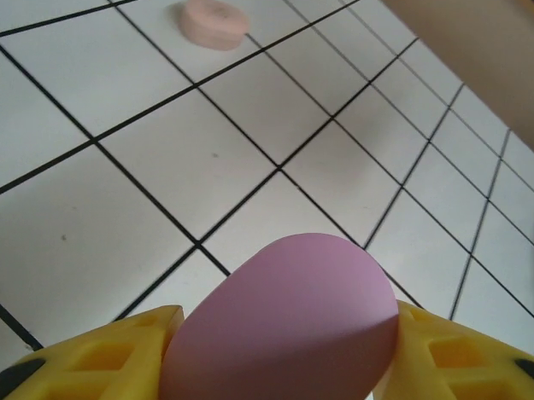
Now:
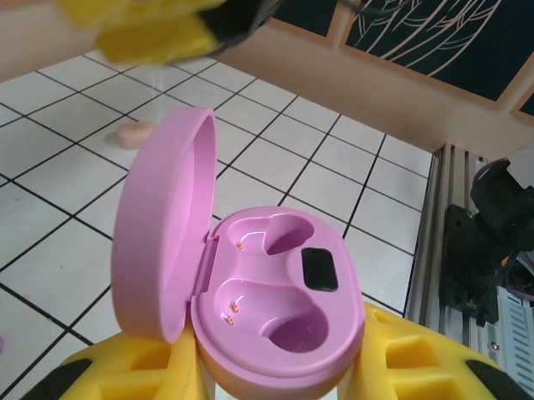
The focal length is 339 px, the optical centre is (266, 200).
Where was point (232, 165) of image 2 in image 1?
[336, 119]
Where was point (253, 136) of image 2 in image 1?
[365, 81]
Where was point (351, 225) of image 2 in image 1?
[473, 257]
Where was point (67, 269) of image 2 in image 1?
[75, 245]
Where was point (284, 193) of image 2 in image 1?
[398, 184]
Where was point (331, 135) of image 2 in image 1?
[453, 110]
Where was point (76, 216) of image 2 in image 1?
[99, 141]
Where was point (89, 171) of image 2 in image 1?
[130, 62]
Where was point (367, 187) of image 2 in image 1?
[491, 202]
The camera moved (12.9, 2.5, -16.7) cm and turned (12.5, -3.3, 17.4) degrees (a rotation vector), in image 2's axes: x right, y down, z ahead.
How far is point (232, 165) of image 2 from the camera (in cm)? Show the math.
In image 1: (336, 119)
Lens distortion: small
Without the rotation = (336, 119) rotated by (-12.5, 3.3, -17.4) degrees = (338, 173)
Shift in x = 338 - 232 = 106 px
Pixels from centre = 338 - 266 = 72 px
Depth = (focal length × move right - pixels from centre × move ahead) / shift = (339 × 12.9 - 72 × (-16.7)) / 106 = (4373.1 - (-1202.4)) / 106 = 5575.5 / 106 = 52.6 cm
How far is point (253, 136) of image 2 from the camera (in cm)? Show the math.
In image 1: (365, 81)
Lens distortion: small
Without the rotation = (365, 81) rotated by (-12.5, 3.3, -17.4) degrees = (352, 132)
Shift in x = 352 - 253 = 99 px
Pixels from centre = 352 - 266 = 86 px
Depth = (focal length × move right - pixels from centre × move ahead) / shift = (339 × 12.9 - 86 × (-16.7)) / 99 = (4373.1 - (-1436.2)) / 99 = 5809.3 / 99 = 58.7 cm
